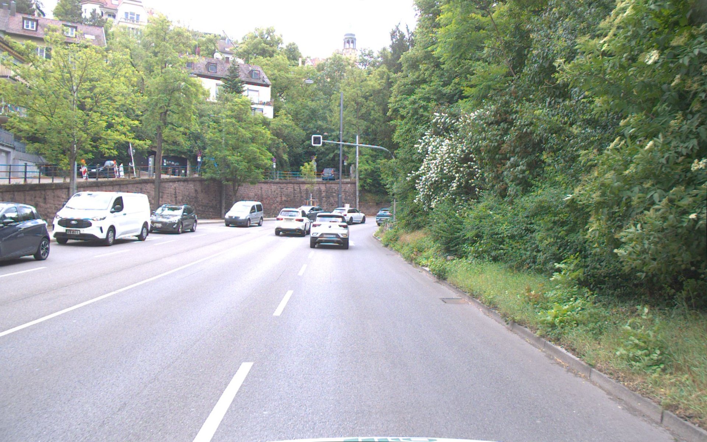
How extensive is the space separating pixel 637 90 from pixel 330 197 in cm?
6419

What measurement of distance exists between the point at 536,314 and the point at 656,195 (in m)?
2.92

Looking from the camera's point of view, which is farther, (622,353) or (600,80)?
(600,80)

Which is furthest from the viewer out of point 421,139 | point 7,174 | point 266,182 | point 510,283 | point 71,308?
point 266,182

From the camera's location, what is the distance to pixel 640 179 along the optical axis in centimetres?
581

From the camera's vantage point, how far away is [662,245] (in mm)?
5261

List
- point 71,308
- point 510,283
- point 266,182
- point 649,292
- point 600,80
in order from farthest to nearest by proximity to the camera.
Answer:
1. point 266,182
2. point 510,283
3. point 71,308
4. point 649,292
5. point 600,80

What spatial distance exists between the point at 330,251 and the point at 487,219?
11549 millimetres

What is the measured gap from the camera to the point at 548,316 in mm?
7531

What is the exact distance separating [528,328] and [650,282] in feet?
5.47

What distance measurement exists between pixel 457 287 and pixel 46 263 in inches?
441

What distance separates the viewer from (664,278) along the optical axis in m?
7.53

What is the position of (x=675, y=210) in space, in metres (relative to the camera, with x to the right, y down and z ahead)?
(2.85, -0.06, 5.35)

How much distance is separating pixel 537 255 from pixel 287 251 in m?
14.2

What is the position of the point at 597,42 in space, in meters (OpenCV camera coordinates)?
(2.32, -1.62, 5.78)

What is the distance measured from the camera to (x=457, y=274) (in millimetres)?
13459

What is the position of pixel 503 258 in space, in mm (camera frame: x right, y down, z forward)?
(3361, 906, 13825)

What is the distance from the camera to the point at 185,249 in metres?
22.6

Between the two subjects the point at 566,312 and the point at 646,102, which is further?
the point at 566,312

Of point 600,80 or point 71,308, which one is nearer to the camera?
point 600,80

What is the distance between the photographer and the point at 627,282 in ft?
26.9

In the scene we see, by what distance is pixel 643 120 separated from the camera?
570cm

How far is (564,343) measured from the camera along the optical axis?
705 centimetres
